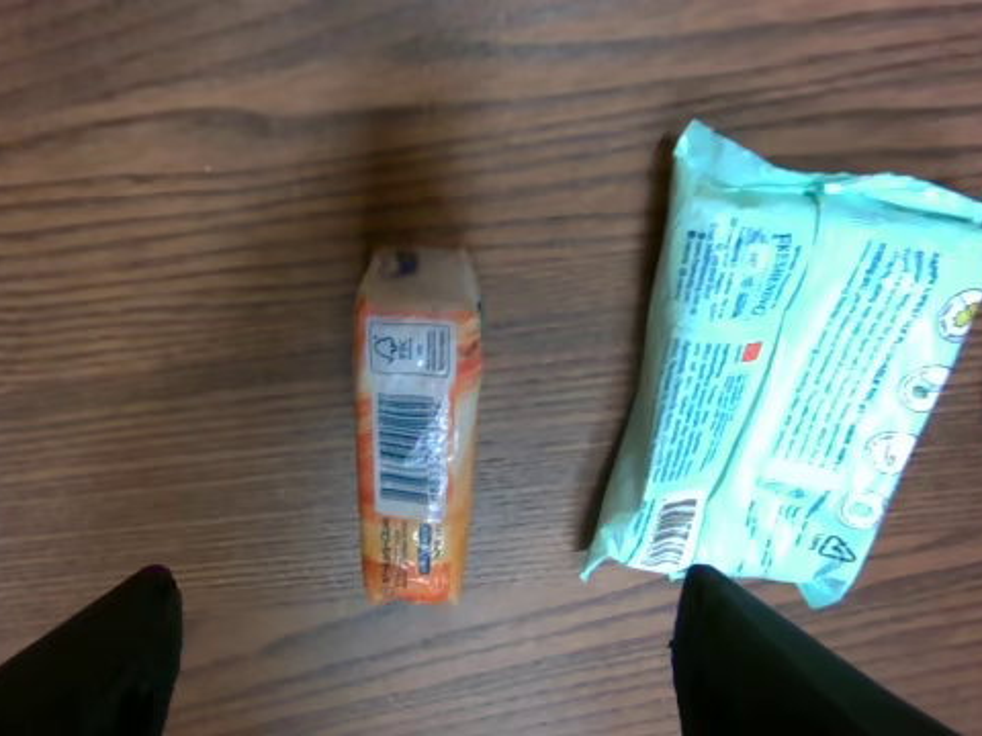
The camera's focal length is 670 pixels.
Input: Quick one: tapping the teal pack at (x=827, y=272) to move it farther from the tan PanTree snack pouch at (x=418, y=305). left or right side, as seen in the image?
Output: Left.
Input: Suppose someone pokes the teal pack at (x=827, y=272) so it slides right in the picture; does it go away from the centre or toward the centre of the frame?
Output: Away from the centre.
